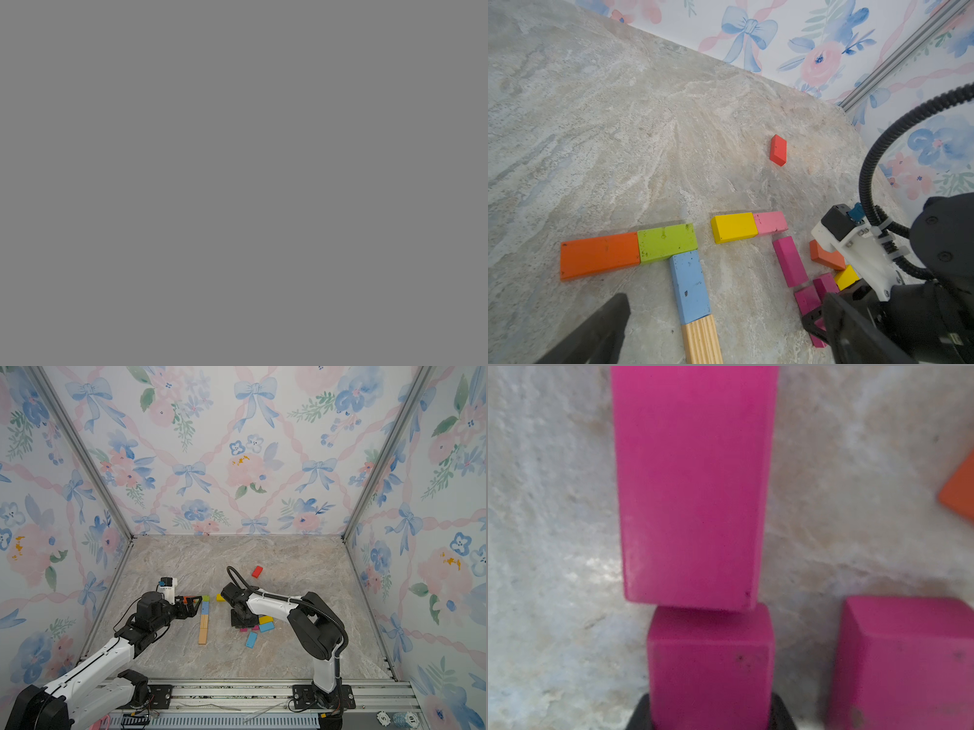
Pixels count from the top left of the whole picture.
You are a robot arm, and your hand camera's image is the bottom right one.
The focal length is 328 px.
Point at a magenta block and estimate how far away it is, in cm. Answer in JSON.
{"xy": [710, 678], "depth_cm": 7.2}
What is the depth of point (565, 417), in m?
0.07
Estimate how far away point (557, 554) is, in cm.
8.6
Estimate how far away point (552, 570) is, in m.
0.09
